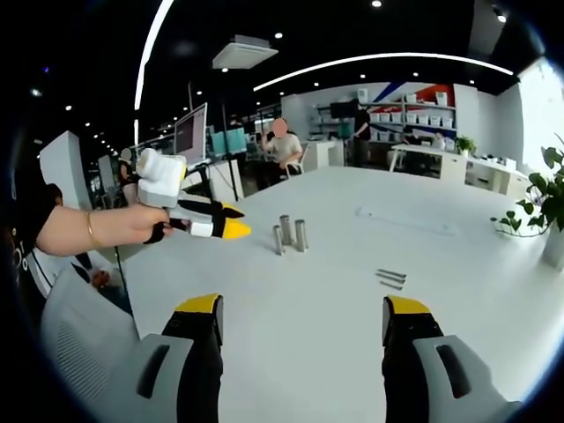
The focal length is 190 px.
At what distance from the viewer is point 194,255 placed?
0.396 m

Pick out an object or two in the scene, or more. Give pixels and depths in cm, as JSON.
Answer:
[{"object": "cotter pins", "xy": [391, 278], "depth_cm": 27.3}]

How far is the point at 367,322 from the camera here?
8.24 inches

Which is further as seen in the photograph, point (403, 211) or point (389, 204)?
point (389, 204)

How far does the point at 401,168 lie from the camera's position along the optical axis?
3.388 metres

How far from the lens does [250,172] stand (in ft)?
12.928

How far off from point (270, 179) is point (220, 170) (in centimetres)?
76.9

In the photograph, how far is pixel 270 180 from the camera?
8.561 ft

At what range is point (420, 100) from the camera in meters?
3.583

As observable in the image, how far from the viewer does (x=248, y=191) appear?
3.222 meters

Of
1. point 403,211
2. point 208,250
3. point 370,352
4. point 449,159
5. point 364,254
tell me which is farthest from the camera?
point 449,159

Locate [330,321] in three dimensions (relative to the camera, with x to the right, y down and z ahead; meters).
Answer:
(0.050, 0.145, 0.222)

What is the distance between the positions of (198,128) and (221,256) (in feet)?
1.907

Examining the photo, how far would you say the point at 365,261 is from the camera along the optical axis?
1.072ft

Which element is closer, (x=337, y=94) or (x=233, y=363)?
(x=233, y=363)

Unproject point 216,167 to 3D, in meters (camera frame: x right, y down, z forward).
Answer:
(-0.903, -0.551, 1.997)

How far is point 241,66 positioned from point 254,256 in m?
4.418

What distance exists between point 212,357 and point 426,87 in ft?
20.302
